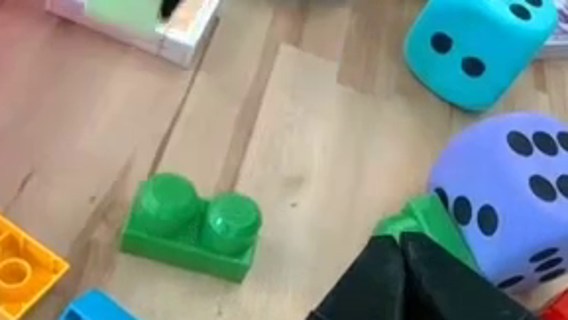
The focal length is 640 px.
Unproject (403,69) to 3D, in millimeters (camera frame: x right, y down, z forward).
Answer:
(90, -67, 467)

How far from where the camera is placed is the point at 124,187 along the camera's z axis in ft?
1.114

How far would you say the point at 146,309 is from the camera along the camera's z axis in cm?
30.6

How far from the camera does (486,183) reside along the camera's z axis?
0.330 meters

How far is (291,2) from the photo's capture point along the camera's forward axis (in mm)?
471

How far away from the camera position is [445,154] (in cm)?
36.5

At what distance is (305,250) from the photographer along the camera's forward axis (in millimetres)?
351

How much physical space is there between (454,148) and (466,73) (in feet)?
0.325

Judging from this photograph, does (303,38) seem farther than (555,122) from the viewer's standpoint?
Yes

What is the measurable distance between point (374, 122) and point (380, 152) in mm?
25

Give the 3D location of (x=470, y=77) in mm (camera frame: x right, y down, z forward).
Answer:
(131, -58, 435)

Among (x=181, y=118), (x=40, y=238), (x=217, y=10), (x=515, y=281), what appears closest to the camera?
(x=40, y=238)

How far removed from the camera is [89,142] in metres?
0.349

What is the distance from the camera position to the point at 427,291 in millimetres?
81

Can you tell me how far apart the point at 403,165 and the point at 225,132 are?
0.385 ft

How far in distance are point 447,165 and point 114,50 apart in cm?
20.9

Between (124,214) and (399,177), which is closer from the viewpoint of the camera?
(124,214)

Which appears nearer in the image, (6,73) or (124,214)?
(124,214)

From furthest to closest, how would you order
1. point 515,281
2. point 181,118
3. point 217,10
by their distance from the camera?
point 217,10 > point 181,118 > point 515,281

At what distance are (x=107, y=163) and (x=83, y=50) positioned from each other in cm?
8.1

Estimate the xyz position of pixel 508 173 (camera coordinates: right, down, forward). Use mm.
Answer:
(117, 7, 323)

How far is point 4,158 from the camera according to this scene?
1.079 feet

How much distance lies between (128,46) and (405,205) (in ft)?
0.632
